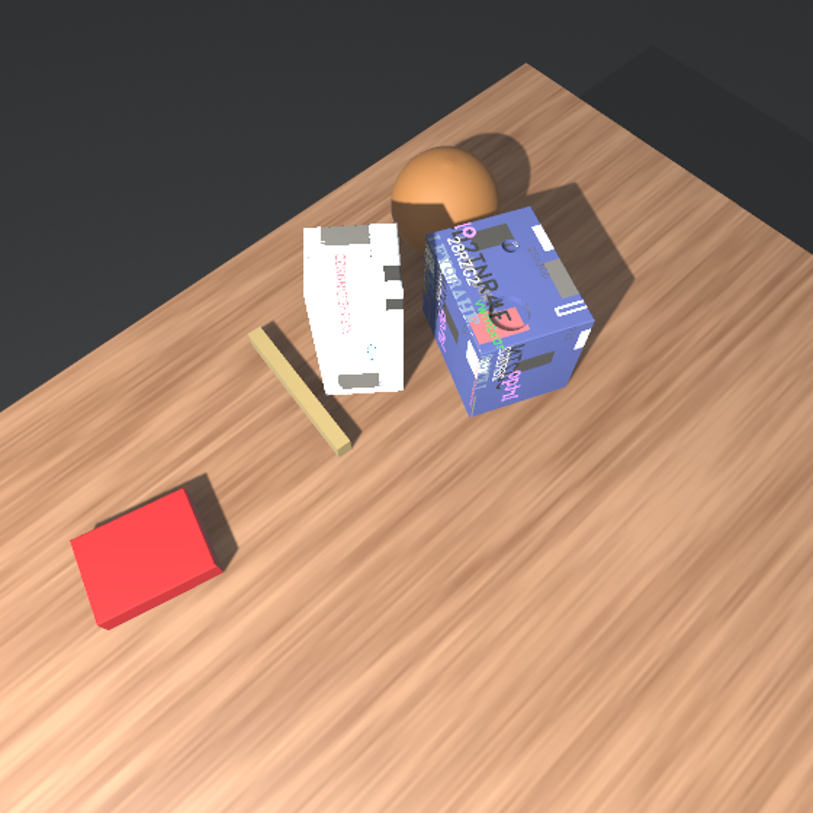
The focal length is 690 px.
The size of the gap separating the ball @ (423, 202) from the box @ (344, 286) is 4 cm.
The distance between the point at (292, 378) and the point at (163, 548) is 11 cm.
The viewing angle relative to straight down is 27 deg.
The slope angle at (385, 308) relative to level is 90 deg.
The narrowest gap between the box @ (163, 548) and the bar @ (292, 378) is 8 cm.
